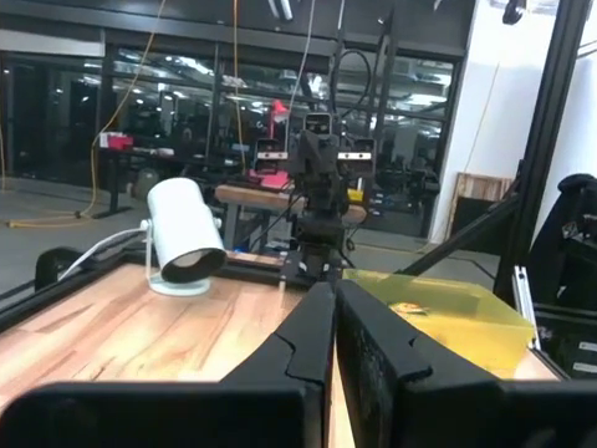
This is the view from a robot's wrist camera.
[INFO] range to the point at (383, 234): 4954 mm
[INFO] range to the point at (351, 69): 4249 mm
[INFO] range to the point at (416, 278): 727 mm
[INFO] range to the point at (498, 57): 4839 mm
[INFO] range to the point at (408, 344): 69 mm
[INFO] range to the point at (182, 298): 669 mm
